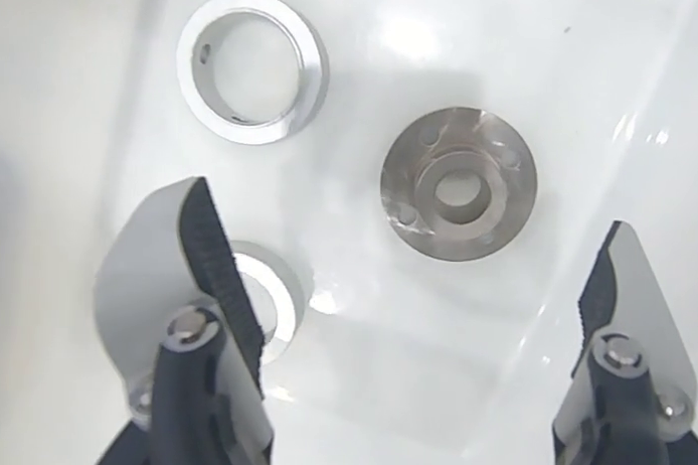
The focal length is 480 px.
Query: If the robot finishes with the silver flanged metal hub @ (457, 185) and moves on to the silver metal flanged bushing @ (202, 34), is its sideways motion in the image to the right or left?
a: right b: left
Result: b
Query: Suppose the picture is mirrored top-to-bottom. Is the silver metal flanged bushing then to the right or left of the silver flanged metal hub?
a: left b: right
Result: a
